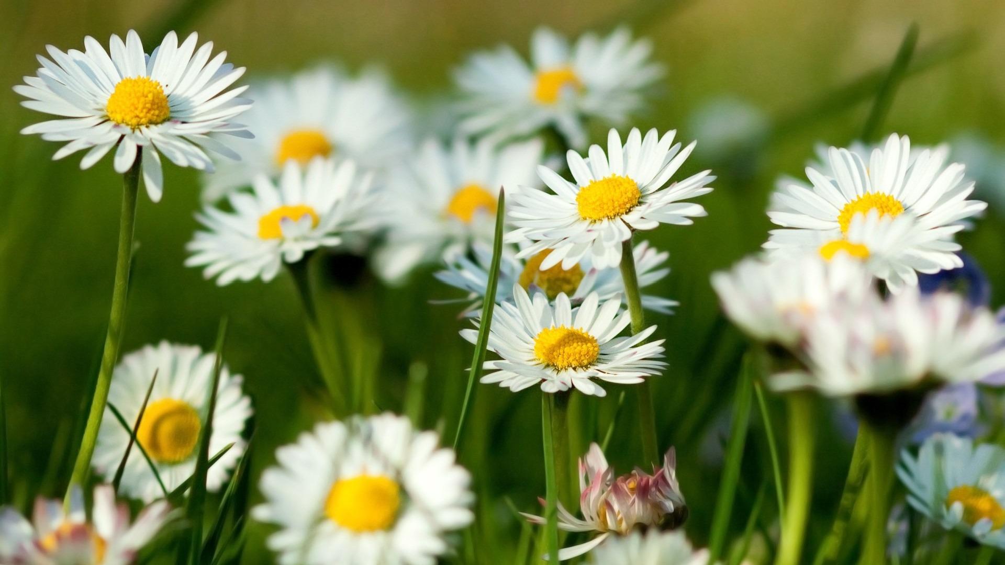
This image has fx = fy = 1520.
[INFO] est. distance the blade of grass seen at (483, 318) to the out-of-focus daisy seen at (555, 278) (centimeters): 3.2
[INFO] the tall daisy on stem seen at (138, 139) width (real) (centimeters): 2.2
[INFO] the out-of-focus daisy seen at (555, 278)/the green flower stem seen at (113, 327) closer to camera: green flower stem
